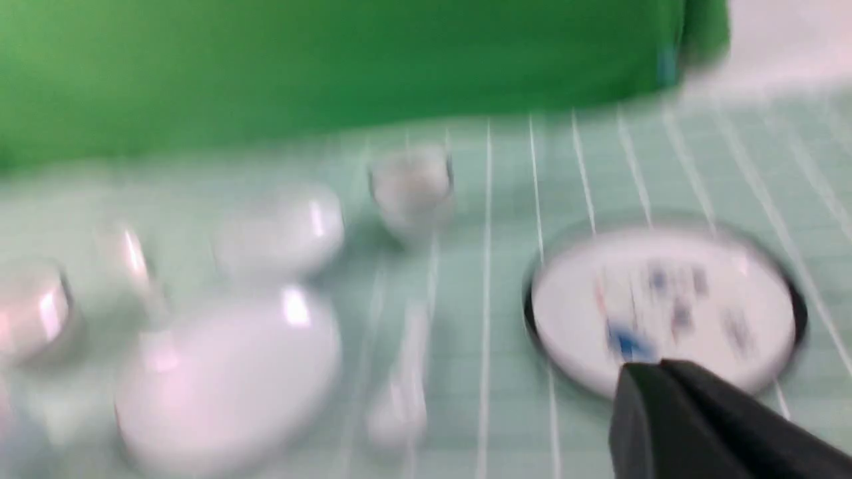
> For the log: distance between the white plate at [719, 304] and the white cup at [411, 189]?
approx. 10.3in
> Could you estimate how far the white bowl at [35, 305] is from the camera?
approx. 20.8in
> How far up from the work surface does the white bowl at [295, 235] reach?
approx. 0.6in
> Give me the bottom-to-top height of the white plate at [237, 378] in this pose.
approx. 0.7in
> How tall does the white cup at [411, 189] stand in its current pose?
approx. 2.0in
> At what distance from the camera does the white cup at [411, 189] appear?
approx. 21.0in
